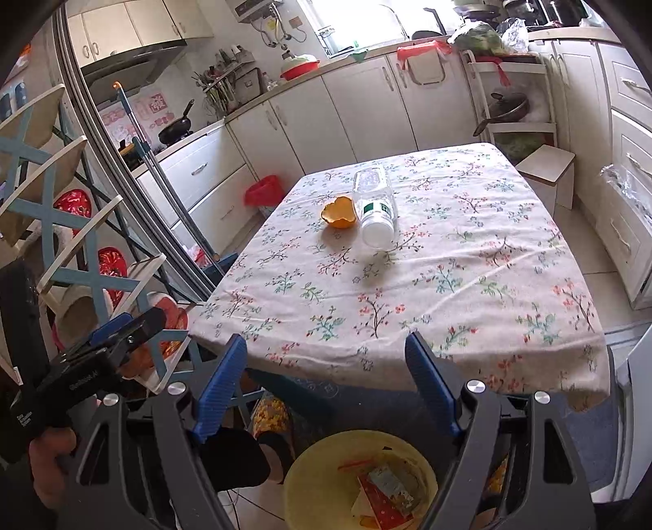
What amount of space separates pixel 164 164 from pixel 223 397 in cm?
142.9

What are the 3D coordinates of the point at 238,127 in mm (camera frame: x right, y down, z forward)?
(-593, -980, 1413)

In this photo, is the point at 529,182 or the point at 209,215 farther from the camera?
the point at 209,215

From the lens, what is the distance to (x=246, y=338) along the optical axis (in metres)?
0.275

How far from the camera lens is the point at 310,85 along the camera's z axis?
1.107m

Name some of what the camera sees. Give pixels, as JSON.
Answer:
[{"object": "yellow bin", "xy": [310, 489]}]

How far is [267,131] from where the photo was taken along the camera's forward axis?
139.0 cm

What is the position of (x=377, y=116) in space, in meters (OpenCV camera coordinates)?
(0.277, -0.842, 1.143)

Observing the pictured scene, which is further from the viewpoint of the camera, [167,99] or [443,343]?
[167,99]

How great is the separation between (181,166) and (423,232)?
54.61 inches

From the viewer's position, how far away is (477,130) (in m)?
0.737

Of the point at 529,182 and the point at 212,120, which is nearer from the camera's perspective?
the point at 529,182

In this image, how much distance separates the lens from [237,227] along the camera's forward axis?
1541 mm

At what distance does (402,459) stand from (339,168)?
656 millimetres

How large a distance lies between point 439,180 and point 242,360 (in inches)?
16.12

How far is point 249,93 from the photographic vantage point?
61.02 inches

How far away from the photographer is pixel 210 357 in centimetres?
56.9

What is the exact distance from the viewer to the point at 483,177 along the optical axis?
1.097ft
